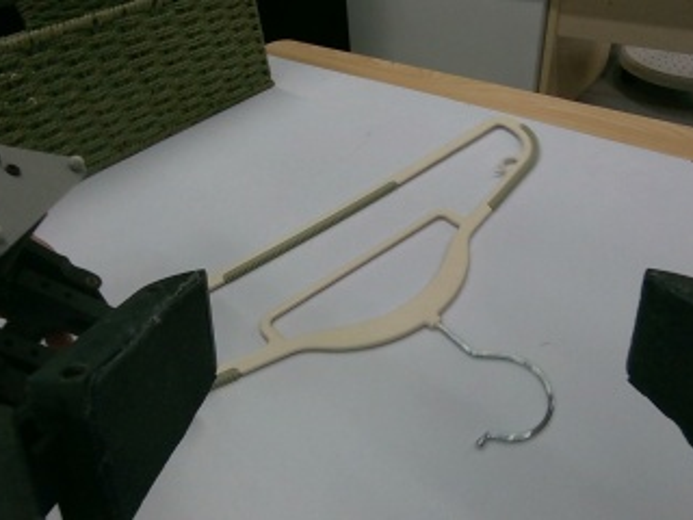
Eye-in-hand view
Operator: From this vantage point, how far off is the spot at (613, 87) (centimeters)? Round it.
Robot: 171 cm
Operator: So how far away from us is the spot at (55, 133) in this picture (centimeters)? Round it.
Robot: 41 cm
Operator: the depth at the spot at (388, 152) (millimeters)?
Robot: 407 mm
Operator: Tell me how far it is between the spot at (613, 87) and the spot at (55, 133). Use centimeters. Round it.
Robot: 189 cm
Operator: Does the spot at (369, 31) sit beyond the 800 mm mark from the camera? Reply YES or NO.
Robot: YES
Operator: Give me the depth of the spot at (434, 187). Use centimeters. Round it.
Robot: 36 cm
